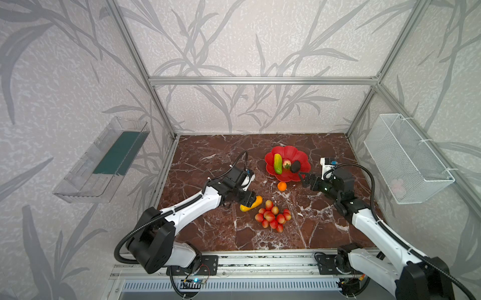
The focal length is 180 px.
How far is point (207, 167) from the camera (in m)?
1.074
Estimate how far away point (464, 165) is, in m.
0.605
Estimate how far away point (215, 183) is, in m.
0.625
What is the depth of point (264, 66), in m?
0.933
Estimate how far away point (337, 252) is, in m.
0.676
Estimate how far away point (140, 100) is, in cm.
92.5
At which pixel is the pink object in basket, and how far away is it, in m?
(397, 187), 0.749 m
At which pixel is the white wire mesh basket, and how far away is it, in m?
(411, 170), 0.645 m
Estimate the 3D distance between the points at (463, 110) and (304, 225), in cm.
70.9
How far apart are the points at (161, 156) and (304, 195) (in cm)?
88.2
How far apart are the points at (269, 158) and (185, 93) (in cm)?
60.3
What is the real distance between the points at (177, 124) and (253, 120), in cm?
50.0
